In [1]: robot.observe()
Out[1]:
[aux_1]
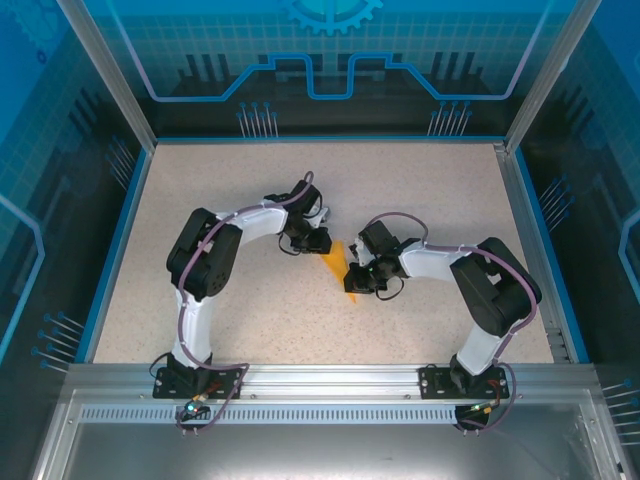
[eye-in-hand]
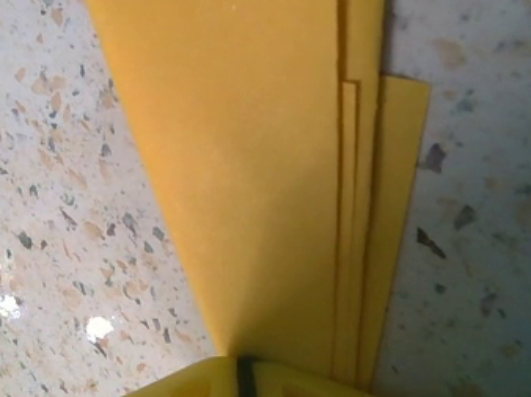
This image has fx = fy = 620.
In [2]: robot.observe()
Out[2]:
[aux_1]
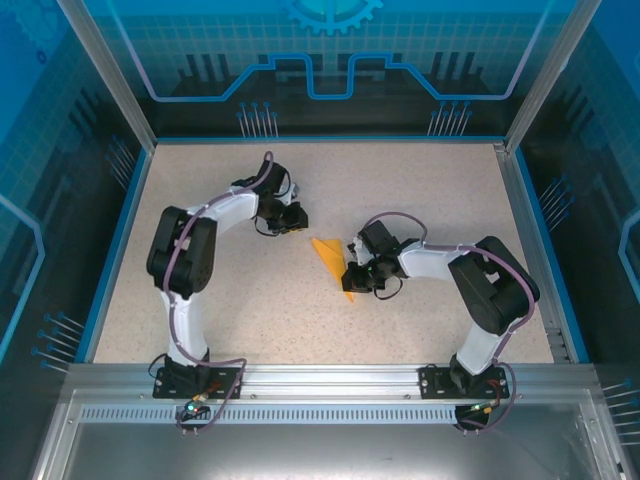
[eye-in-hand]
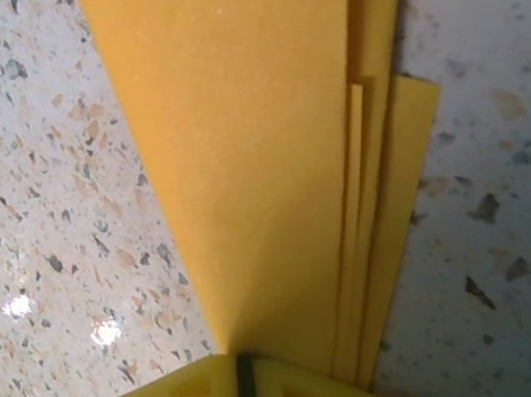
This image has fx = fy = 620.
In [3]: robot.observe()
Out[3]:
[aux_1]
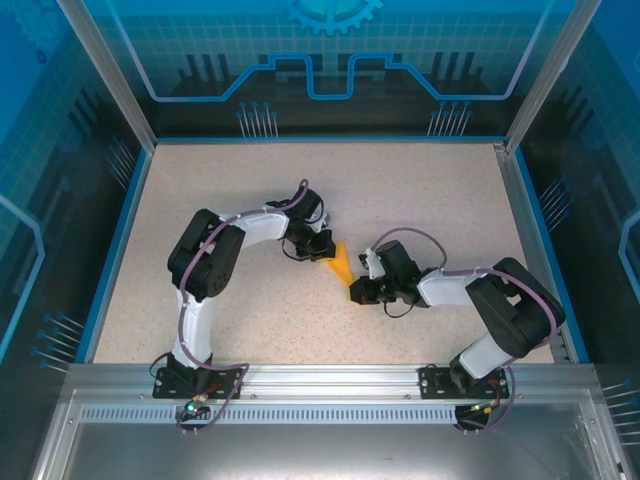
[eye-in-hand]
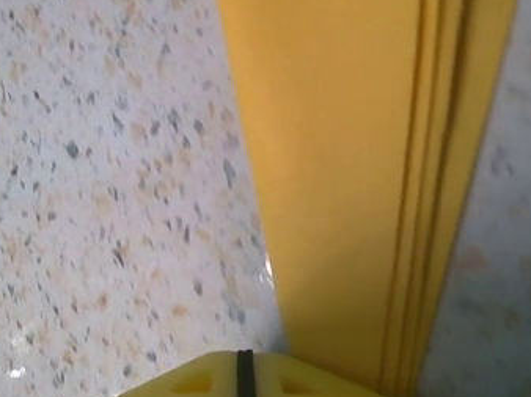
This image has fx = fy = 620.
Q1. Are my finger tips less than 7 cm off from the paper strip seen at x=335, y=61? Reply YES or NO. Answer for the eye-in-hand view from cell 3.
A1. YES.

